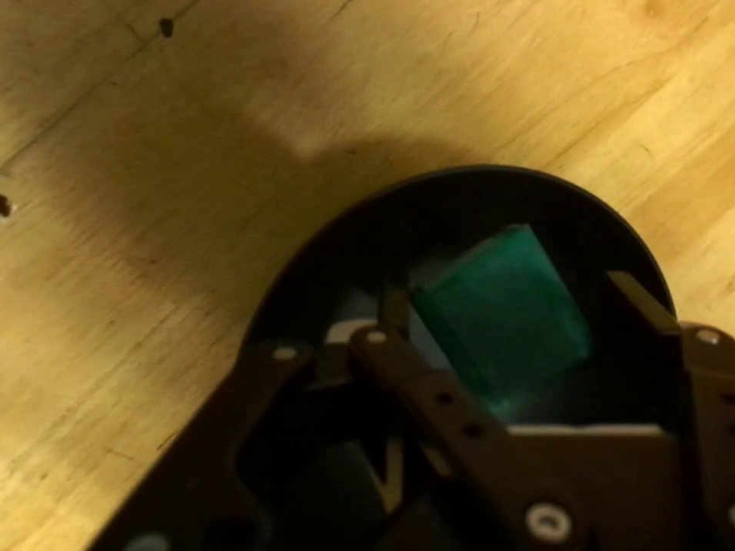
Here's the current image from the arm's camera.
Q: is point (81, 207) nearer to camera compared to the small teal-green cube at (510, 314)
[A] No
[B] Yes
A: [A] No
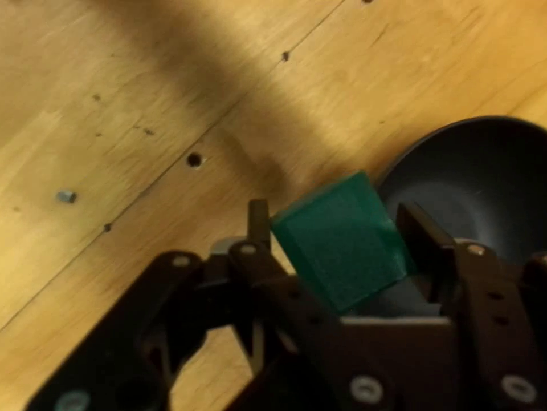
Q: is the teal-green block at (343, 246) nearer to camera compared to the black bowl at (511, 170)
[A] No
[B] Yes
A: [B] Yes
